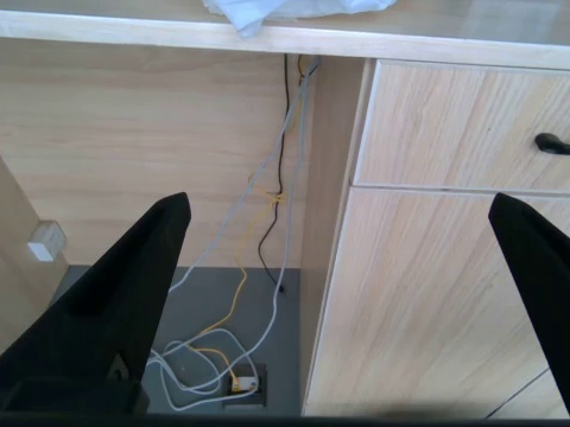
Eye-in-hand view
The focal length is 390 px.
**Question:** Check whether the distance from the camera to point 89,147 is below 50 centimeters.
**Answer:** No.

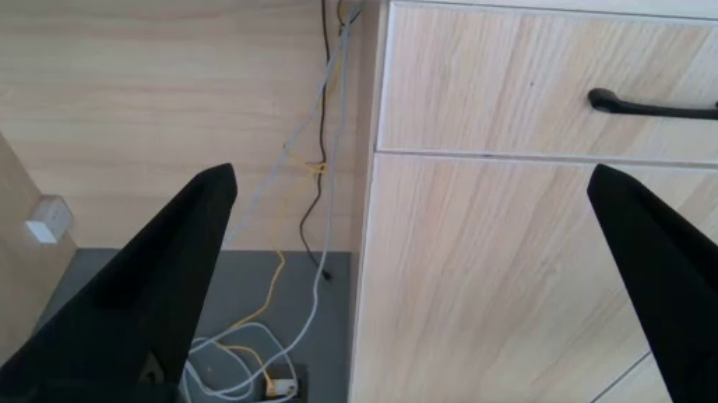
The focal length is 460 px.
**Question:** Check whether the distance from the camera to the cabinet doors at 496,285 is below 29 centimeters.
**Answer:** No.

